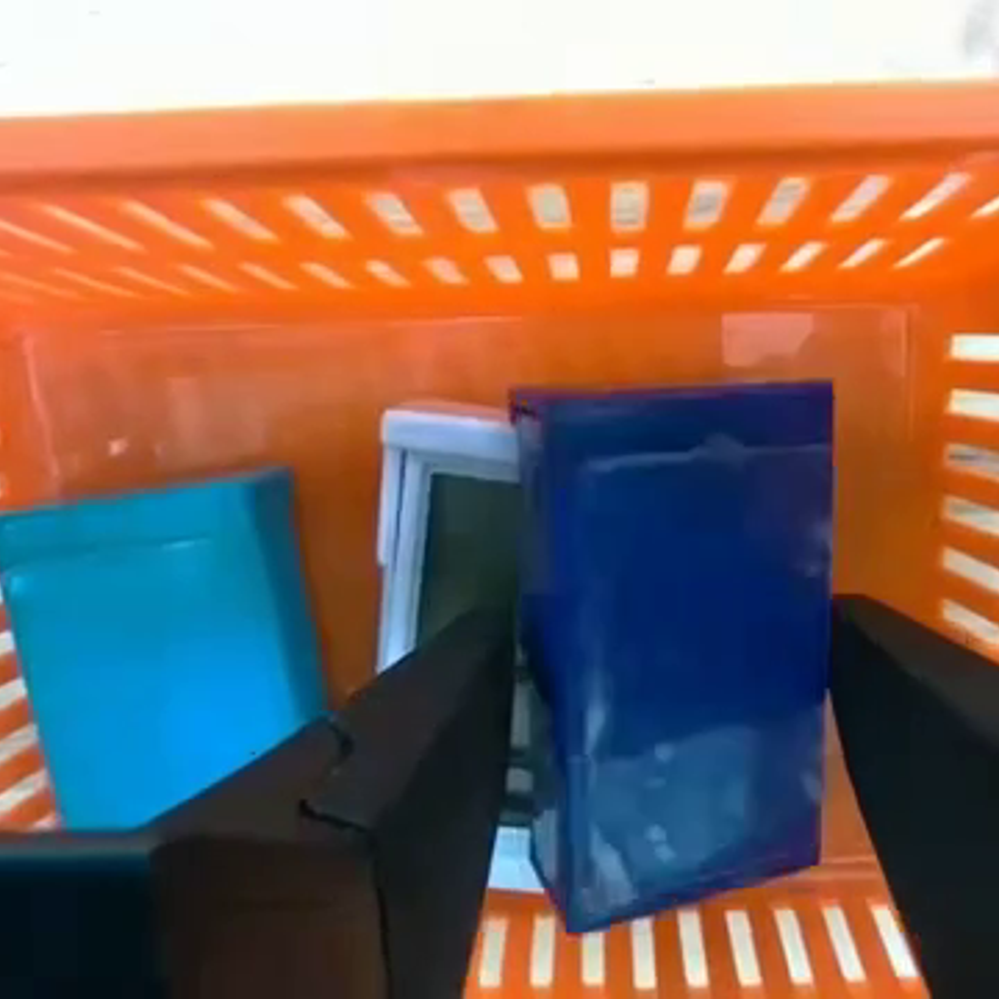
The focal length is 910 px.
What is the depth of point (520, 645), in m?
0.11
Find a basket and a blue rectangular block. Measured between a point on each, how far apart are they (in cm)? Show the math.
Basket: pixel (70, 306), depth ≈ 11.7 cm
Blue rectangular block: pixel (151, 578), depth ≈ 11.5 cm
Offset in the image plane ≈ 3.7 cm
Depth offset = 11.7 − 11.5 = 0.2 cm
Total distance = √(offset in the image plane² + depth offset²) = √(3.7² + 0.2²) = 3.7 cm
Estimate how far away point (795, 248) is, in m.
0.10
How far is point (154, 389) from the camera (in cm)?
12.6
